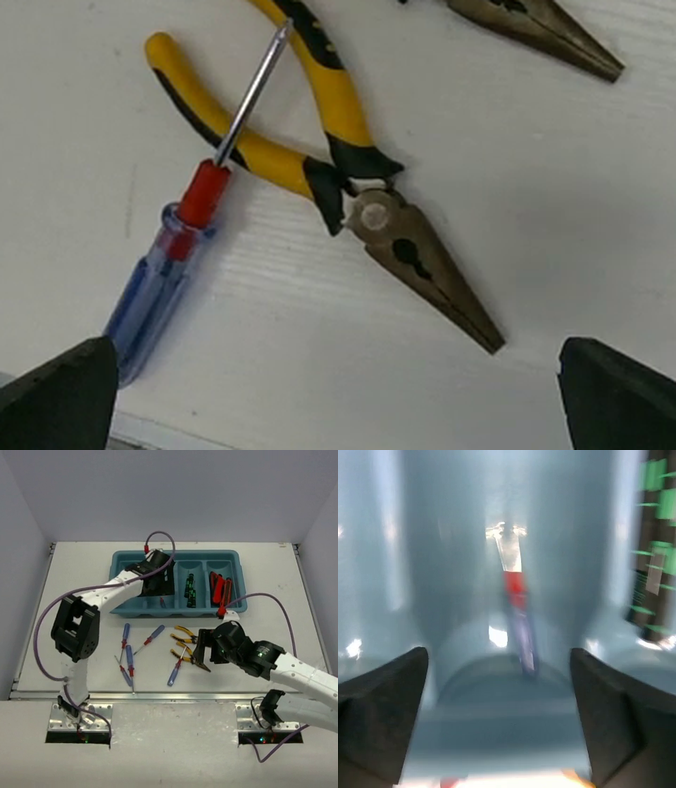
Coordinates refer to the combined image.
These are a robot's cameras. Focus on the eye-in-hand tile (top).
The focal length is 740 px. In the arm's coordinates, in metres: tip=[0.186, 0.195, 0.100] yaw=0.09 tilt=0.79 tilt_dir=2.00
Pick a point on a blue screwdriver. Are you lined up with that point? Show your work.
Blue screwdriver: at (162, 296)
Where the gripper would land, going straight down: (434, 282)
Offset right in the picture ≈ -0.099 m
Offset up in the picture ≈ -0.008 m
Picture right, in the arm's axes = (cos(yaw), sin(yaw)) = (cos(0.09), sin(0.09)) = (0.996, 0.090)
Picture up, in the arm's axes = (-sin(yaw), cos(yaw)) = (-0.090, 0.996)
Move = offset right × picture right + offset up × picture up = -0.099 × (0.996, 0.090) + (-0.008) × (-0.090, 0.996) = (-0.098, -0.017) m
Target = tip + move = (0.186, 0.195) + (-0.098, -0.017) = (0.088, 0.178) m
Length of the move = √((-0.098)² + (-0.017)²) = 0.099 m
Lined up (within 0.02 m)? 0.099 ≥ 0.02, so no
